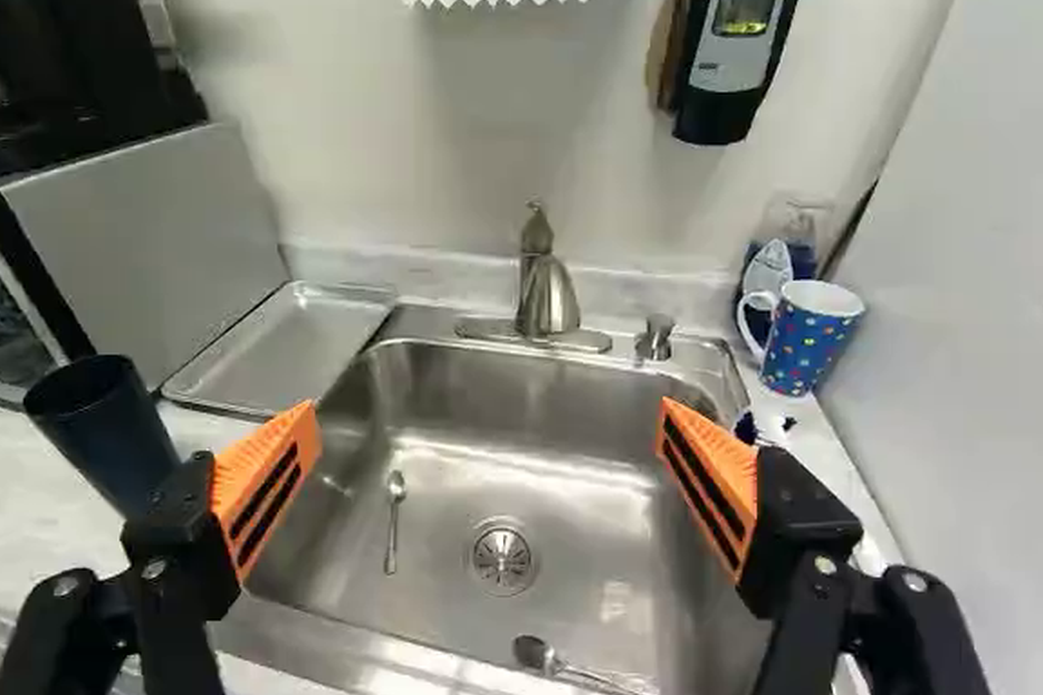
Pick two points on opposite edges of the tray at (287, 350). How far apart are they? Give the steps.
True size: about 32.8 cm
Endpoints: (215, 410), (367, 286)
Size in the image = sqrt((367 - 215)^2 + (410 - 286)^2) = 196 px
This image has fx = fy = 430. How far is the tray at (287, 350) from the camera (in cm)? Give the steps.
Depth = focal length * true size / size in the image = 430 * 32.8 / 196 = 72.0 cm
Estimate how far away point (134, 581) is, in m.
0.099
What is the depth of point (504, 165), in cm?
69.1
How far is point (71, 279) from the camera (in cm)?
46.5
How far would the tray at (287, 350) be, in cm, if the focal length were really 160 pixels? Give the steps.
Depth = focal length * true size / size in the image = 160 * 32.8 / 196 = 26.8 cm
